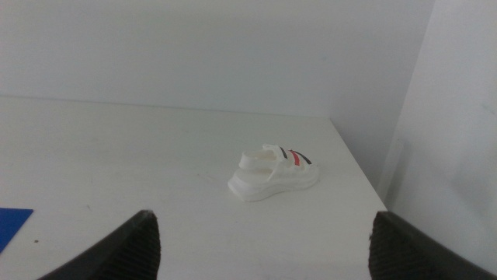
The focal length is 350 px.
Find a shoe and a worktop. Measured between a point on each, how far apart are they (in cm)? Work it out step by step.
Shoe: at (273, 173), depth ≈ 40.8 cm
Worktop: at (116, 163), depth ≈ 45.2 cm
Gap in the image plane ≈ 19.9 cm
Depth gap = 45.2 - 40.8 = 4.4 cm
Distance = √(gap in the image plane² + depth gap²) = √(19.9² + 4.4²) = 20.4 cm
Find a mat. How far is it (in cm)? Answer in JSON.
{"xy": [12, 222], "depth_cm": 33.9}
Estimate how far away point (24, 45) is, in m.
0.574
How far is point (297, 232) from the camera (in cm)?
36.5
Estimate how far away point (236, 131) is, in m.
0.578
